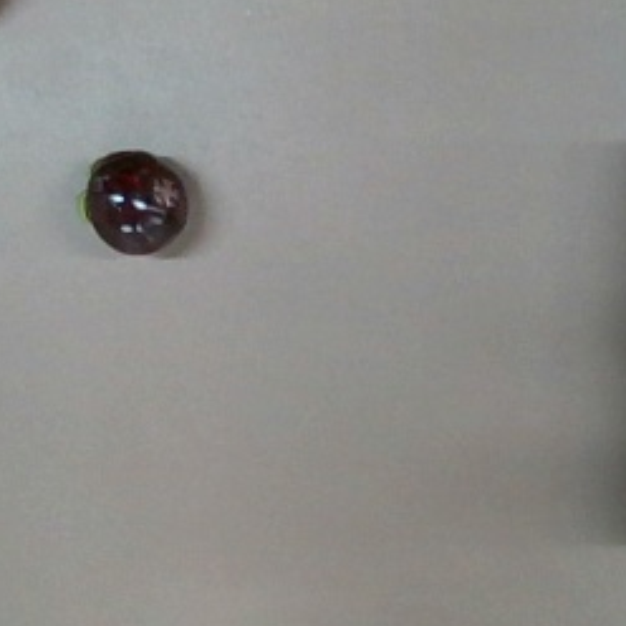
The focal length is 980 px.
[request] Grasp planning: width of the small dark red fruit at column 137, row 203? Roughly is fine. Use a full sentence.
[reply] The small dark red fruit at column 137, row 203 is roughly 0.06 meters across.
